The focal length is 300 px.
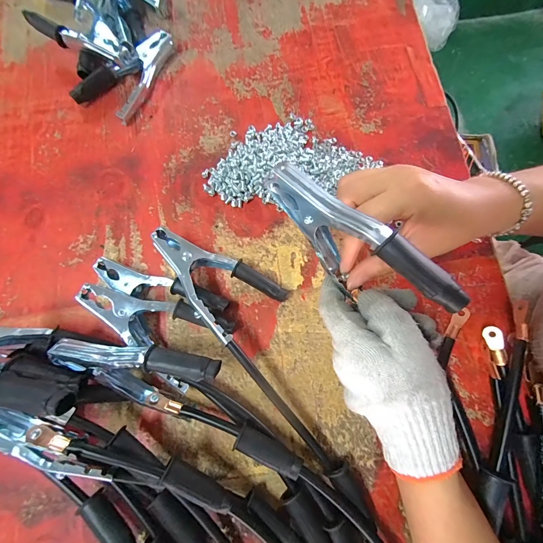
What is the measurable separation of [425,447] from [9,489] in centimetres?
37.1

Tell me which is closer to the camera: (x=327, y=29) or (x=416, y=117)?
(x=416, y=117)

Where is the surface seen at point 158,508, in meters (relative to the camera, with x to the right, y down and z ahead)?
(-0.097, 0.203, 0.253)

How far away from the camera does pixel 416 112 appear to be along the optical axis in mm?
375

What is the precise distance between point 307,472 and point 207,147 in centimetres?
36.6

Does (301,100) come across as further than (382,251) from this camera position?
Yes

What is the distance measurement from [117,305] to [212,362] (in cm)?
11.0

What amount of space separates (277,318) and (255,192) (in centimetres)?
14.7

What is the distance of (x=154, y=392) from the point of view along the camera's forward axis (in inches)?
11.25

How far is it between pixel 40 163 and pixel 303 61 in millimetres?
370

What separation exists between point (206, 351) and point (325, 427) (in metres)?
0.14

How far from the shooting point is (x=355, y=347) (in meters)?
0.20

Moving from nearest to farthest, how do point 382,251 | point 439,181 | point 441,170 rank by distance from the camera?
point 382,251
point 439,181
point 441,170

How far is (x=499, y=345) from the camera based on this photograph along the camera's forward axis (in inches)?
11.06

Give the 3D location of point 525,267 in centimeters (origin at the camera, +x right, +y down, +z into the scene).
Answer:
(34.0, -0.5, 39.5)

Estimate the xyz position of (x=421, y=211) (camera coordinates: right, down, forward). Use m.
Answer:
(0.100, -0.040, 0.198)

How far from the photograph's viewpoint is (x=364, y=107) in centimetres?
38.0

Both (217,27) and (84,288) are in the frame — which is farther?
(217,27)

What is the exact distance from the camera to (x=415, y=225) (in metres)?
0.21

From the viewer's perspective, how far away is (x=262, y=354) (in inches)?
11.92

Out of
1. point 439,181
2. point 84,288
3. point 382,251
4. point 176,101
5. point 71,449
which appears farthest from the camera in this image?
point 176,101

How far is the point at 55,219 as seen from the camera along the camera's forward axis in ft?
1.15

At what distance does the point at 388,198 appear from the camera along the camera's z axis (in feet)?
0.65
